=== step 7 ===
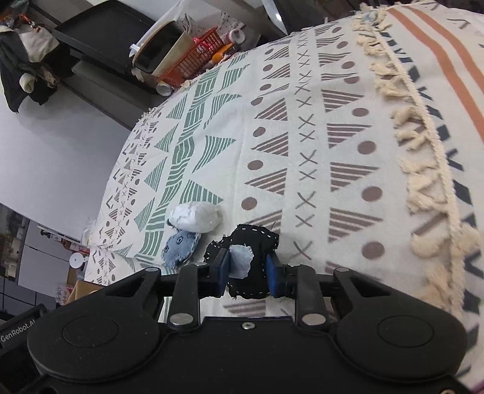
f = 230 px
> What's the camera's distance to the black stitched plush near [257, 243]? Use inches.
5.2 inches
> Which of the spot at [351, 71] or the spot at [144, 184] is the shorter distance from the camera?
The spot at [351, 71]
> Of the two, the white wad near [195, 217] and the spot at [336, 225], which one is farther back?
The white wad near [195, 217]
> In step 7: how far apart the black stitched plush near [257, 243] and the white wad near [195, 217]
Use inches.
3.9 inches
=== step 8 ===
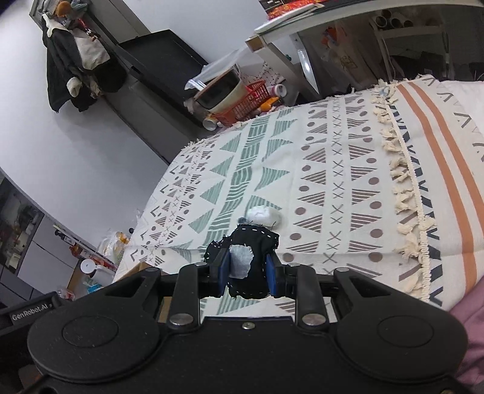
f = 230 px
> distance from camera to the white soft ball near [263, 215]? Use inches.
13.3 inches
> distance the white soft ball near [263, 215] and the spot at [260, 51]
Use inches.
16.4 inches
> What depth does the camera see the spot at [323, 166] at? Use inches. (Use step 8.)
15.2 inches
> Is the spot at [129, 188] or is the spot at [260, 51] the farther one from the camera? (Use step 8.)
The spot at [129, 188]
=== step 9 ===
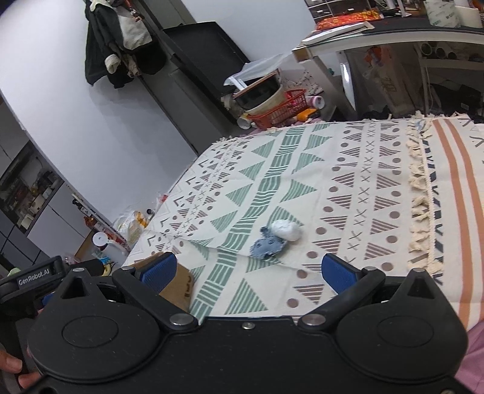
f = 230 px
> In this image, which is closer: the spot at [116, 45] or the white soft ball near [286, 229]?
The white soft ball near [286, 229]
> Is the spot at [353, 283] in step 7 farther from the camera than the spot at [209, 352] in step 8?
Yes
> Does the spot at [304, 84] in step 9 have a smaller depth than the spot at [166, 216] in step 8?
No
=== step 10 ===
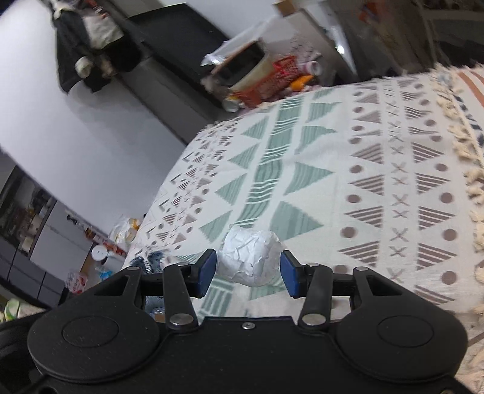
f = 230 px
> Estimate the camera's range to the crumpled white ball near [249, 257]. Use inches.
5.2 inches
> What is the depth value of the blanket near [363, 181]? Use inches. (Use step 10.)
10.4 inches
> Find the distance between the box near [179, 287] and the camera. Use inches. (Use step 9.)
15.3 inches
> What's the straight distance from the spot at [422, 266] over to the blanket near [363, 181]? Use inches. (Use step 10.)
5.3 inches
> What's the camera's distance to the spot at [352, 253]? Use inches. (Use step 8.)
10.2 inches
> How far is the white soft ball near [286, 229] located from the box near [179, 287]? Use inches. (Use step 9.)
8.9 inches
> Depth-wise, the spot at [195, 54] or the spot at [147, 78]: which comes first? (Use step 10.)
The spot at [195, 54]
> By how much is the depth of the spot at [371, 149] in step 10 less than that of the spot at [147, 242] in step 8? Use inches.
12.6 inches
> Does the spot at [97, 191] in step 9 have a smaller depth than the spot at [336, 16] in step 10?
No
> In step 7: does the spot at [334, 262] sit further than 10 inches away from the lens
No
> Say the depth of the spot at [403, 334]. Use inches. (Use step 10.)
1.6 inches
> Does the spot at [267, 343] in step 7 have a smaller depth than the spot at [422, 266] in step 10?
Yes
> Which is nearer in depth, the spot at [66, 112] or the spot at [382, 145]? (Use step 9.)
The spot at [382, 145]
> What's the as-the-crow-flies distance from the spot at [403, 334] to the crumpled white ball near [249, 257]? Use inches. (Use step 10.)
3.9 inches
